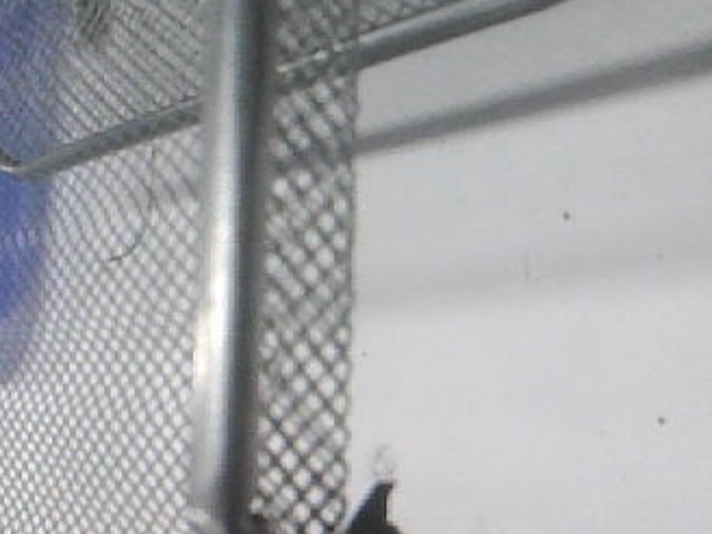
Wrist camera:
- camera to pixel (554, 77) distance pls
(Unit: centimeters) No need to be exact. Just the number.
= 23
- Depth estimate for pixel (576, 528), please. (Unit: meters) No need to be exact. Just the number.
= 0.21
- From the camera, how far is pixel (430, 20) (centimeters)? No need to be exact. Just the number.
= 20
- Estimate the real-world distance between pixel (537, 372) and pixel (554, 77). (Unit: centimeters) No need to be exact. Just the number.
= 6
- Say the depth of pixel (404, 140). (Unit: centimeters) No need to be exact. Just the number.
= 26
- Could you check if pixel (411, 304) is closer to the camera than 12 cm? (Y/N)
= N
